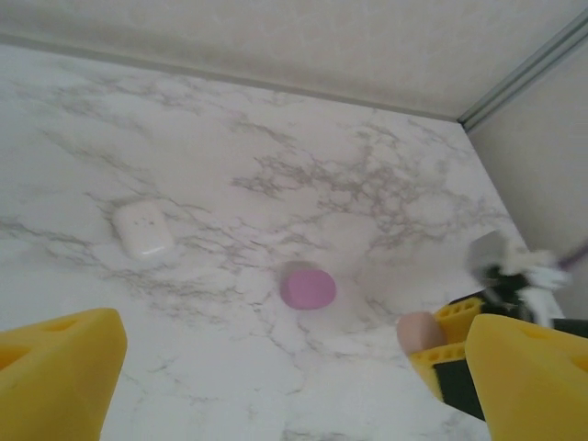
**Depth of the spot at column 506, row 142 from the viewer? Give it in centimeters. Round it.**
77cm

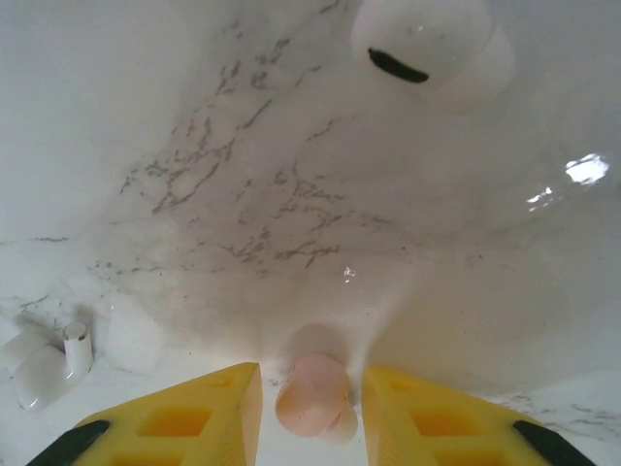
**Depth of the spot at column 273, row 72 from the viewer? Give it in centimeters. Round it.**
6cm

